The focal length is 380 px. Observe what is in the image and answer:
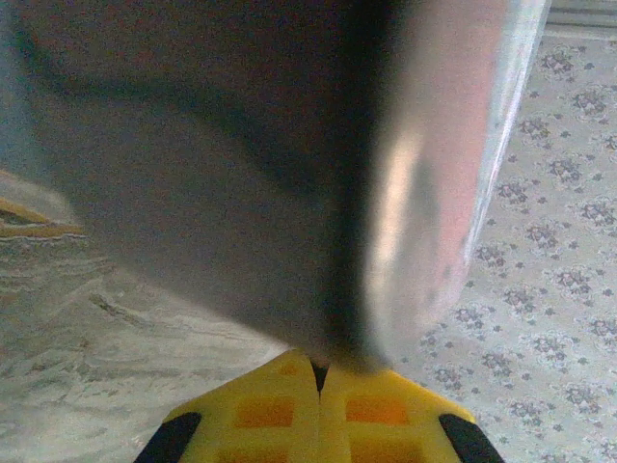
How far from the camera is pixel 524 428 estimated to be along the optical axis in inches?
24.40

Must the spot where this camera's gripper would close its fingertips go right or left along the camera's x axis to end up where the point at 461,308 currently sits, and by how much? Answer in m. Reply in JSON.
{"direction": "right", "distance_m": 0.263}

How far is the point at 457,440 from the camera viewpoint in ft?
0.183

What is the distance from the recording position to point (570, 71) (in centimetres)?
62.7

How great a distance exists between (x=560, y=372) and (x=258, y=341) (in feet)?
2.050

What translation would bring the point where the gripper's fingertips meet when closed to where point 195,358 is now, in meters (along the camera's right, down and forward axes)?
(-0.046, 0.013, 0.050)

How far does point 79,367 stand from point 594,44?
0.812 meters

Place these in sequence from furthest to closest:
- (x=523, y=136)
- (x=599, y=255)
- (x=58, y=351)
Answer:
(x=523, y=136)
(x=599, y=255)
(x=58, y=351)

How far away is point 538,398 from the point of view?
615mm

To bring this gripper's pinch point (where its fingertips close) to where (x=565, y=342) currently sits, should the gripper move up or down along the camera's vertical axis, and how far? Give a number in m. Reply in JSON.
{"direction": "down", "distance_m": 0.144}

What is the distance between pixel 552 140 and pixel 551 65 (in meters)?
0.131

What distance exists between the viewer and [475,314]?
26.08 inches

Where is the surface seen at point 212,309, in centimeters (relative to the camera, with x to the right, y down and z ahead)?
(-3.8, 2.9, 14.1)

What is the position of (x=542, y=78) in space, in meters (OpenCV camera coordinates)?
(0.395, -0.264, 0.644)

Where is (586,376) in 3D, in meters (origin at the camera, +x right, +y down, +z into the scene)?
(0.433, 0.229, 0.592)

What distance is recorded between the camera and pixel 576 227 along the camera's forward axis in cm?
61.1

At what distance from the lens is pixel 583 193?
2.001 ft

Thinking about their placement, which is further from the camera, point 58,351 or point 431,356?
point 431,356

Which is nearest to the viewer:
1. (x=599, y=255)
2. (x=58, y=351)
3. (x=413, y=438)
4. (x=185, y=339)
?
(x=413, y=438)

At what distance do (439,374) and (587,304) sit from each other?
0.267 meters

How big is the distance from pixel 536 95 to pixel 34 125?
2.478ft

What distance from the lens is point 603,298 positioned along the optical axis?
59.0 centimetres

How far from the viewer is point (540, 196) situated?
63.5 cm

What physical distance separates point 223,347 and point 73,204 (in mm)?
94

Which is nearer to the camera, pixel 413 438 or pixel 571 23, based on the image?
pixel 413 438

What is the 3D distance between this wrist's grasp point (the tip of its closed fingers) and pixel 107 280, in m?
0.059

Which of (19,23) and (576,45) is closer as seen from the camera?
(19,23)
